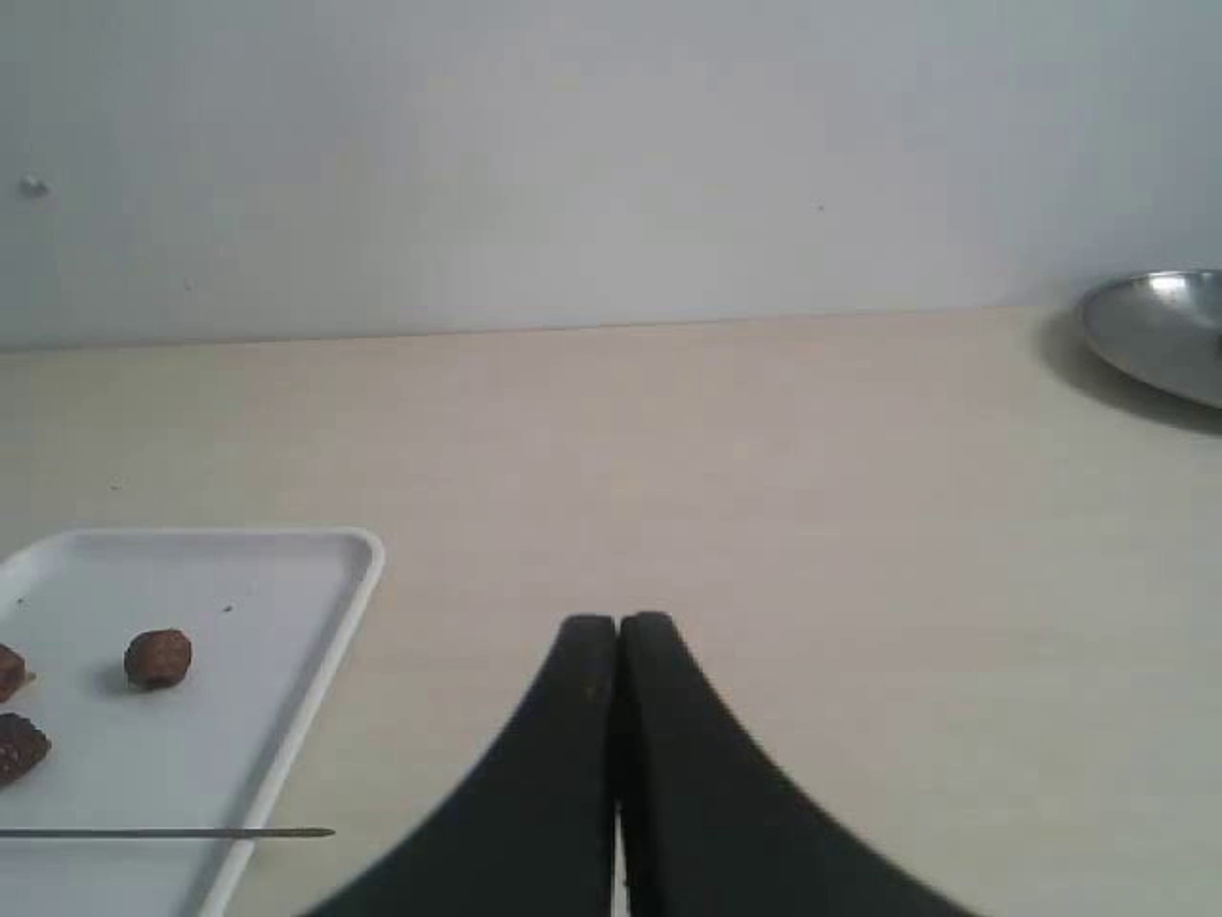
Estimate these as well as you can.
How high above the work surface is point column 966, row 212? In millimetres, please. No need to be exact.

roughly 74 mm

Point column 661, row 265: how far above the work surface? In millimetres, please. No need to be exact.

roughly 46 mm

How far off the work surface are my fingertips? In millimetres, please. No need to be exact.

roughly 195 mm

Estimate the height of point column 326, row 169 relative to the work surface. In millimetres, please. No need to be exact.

roughly 123 mm

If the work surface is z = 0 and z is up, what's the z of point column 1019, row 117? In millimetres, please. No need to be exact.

roughly 136 mm

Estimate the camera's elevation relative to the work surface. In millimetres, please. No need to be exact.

roughly 284 mm

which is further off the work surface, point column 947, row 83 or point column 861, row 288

point column 947, row 83

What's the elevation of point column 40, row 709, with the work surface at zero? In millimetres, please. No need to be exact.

roughly 0 mm

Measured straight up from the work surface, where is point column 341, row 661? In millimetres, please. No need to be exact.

roughly 0 mm

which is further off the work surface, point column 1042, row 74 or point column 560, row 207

point column 1042, row 74

